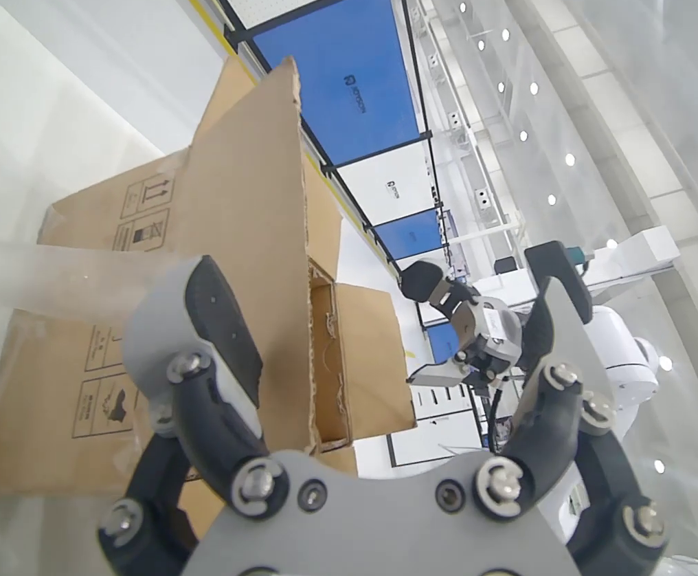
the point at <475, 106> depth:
6.3 meters
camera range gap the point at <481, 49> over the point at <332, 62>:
4.0 meters
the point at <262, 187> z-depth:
0.2 meters
